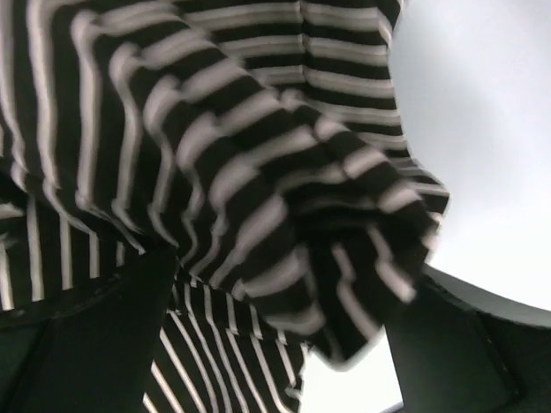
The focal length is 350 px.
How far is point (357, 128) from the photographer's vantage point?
121mm

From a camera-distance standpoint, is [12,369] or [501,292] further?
[501,292]

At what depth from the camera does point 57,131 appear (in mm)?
96

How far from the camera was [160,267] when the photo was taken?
0.124 meters

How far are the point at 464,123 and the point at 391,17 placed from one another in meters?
0.051

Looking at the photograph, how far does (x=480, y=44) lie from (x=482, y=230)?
0.243 ft

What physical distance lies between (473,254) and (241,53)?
127mm

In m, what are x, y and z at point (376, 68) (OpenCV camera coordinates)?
(0.033, -0.045, 0.112)

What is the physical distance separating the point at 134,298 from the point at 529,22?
160mm

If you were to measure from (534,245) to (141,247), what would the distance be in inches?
6.39

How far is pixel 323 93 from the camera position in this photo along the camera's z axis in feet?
0.383

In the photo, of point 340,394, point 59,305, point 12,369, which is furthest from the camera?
point 340,394

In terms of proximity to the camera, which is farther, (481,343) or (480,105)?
(480,105)

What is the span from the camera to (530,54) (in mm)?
122

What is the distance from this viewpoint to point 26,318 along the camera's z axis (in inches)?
2.78

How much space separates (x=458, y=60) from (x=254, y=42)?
2.92 inches

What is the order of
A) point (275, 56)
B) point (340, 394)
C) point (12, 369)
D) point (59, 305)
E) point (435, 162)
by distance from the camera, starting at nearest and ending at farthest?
point (12, 369)
point (59, 305)
point (275, 56)
point (435, 162)
point (340, 394)

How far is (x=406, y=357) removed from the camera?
10.7cm

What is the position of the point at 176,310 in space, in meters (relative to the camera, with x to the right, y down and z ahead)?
(-0.041, 0.043, 0.142)

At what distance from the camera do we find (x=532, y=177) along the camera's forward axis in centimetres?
13.7

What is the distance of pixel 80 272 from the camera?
126mm

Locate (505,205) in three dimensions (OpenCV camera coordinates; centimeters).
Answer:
(9.6, -0.1, 14.2)

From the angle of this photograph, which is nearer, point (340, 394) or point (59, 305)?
point (59, 305)
